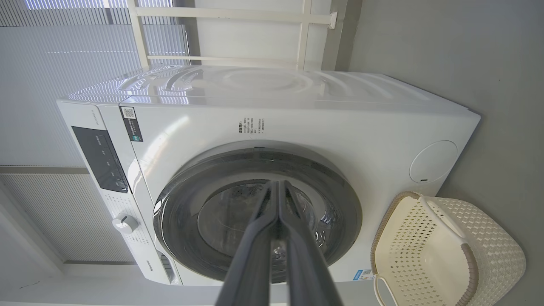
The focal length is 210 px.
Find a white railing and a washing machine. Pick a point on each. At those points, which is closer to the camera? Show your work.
White railing: pixel (304, 18), depth ~ 87.2 cm
Washing machine: pixel (189, 132), depth ~ 36.5 cm
Comparison: 36.5 < 87.2
Closer: washing machine
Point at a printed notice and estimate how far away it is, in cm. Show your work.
Location: (250, 124)
Edges: (238, 125), (264, 125)
Apparent span = 264 - 238 = 26 px
Real span ~ 4.6 cm
Distance from the camera = focal length * real span / apparent span = 210 * 4.6 / 26 = 37.2 cm
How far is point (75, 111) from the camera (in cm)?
34.9
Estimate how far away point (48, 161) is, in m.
1.19
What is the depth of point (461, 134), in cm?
39.2
